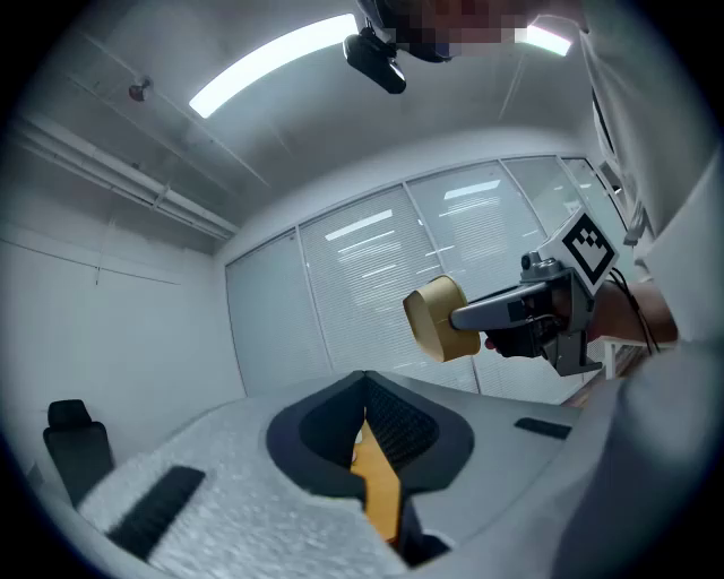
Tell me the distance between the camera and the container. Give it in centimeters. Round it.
18 cm
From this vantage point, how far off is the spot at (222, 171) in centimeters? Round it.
158 cm
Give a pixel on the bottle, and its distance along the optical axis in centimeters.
not in frame
